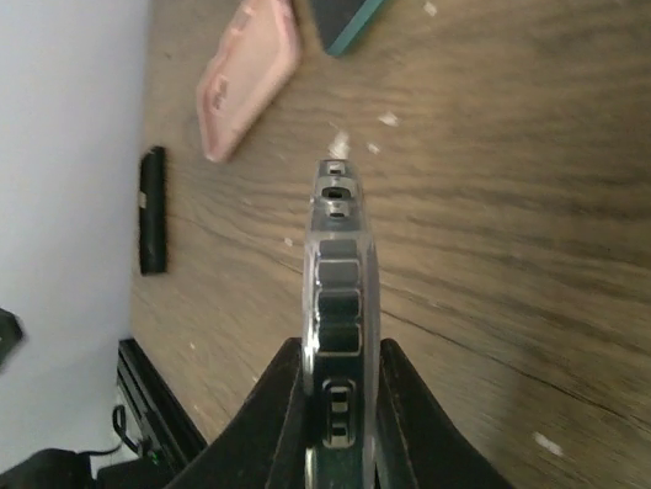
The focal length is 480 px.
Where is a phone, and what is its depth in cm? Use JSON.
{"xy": [341, 335], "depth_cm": 7.1}
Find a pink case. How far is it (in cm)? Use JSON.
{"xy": [256, 58], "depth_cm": 35.6}
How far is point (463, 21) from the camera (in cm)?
19.8
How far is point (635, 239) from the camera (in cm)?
14.0
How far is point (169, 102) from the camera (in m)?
0.562
